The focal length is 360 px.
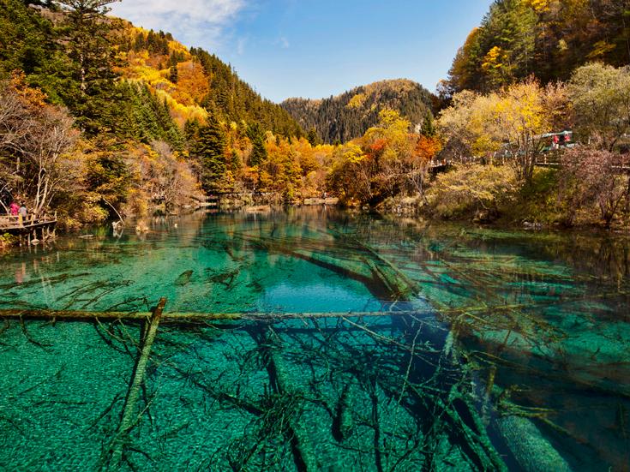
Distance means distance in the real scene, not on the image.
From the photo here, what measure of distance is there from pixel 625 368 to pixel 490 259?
9630 mm

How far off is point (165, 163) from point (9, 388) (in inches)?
1700

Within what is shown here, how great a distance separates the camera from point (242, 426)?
16.2ft

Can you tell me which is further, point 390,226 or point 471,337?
point 390,226

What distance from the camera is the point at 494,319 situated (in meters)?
8.94

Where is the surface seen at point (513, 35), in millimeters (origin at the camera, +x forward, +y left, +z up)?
(54013, -28216, 28787)

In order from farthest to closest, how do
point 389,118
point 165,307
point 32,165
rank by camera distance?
1. point 389,118
2. point 32,165
3. point 165,307

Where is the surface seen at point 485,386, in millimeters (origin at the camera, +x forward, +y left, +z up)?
(6011, -2710, -2428)

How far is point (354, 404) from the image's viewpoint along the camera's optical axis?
5.54 metres

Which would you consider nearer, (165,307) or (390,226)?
(165,307)

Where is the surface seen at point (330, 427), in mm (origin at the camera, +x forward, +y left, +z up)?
(5025, -195, -2675)

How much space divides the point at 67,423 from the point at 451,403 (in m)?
5.59

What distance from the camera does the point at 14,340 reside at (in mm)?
7254

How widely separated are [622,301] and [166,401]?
38.4 feet

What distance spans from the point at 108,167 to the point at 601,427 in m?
33.5

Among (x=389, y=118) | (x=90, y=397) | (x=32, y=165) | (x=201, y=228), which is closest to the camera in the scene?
(x=90, y=397)

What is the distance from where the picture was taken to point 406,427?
5.07 meters

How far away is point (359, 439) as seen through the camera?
15.8ft

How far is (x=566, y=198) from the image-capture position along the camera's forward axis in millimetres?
24632

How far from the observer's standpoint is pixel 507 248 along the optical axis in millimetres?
18374

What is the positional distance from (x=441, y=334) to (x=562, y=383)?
2.43m

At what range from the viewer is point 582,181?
2258 cm

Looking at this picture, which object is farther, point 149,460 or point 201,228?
point 201,228
